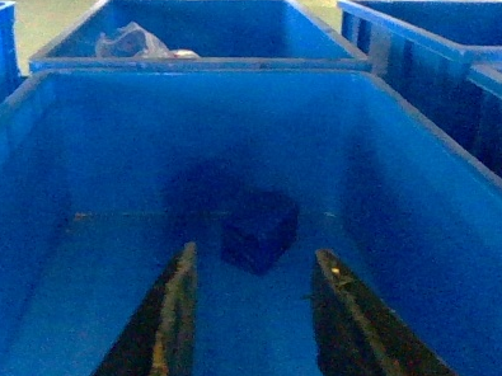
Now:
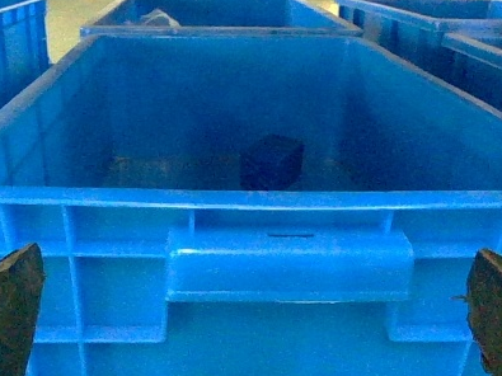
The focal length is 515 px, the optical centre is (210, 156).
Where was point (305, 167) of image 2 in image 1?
[301, 223]
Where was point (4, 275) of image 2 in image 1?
on the gripper
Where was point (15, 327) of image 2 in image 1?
on the gripper
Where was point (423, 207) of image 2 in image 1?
out of view
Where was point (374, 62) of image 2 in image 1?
[386, 112]
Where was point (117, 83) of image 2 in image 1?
[75, 128]
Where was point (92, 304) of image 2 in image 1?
out of view
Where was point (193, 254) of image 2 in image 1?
out of view
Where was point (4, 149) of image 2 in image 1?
out of view
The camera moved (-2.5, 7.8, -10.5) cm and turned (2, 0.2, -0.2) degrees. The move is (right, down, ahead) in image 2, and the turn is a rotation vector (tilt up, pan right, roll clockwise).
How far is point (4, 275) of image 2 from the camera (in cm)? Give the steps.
Same point in image 1: it moves with the camera, so can't triangulate
Estimated depth: about 8.8 cm
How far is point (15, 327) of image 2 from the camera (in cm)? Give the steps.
Same point in image 1: it moves with the camera, so can't triangulate
Estimated depth: about 8.8 cm
